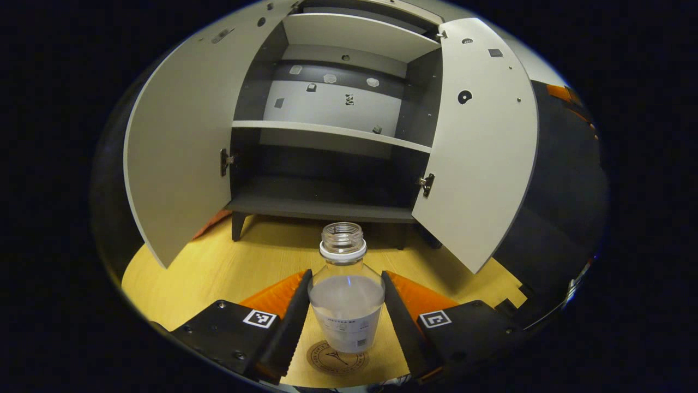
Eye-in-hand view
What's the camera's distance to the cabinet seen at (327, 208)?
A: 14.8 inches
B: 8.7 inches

A

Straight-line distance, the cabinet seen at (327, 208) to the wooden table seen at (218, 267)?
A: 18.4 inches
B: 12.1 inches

B

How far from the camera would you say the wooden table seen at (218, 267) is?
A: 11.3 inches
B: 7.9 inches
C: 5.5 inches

A

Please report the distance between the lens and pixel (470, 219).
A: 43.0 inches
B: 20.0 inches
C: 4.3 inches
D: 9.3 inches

D

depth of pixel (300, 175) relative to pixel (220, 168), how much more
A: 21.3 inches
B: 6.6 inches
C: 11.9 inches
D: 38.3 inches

C

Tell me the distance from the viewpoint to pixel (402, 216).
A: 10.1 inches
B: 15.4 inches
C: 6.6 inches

B

